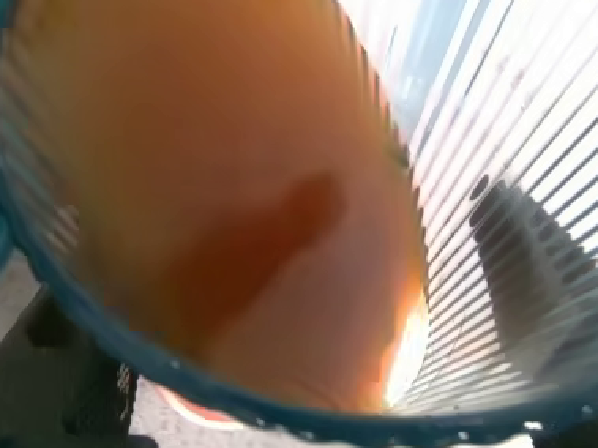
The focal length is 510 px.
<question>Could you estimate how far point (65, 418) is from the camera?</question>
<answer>6.8 cm</answer>
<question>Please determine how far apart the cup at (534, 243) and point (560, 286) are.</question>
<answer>1.2 cm</answer>
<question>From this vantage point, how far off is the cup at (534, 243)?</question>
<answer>11.1 cm</answer>
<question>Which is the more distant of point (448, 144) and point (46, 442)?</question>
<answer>Point (448, 144)</answer>
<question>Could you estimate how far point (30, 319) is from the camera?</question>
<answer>8.1 cm</answer>
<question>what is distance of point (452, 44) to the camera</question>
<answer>12.6 cm</answer>
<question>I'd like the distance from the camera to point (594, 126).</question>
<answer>10.6 cm</answer>
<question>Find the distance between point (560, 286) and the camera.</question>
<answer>10.2 cm</answer>
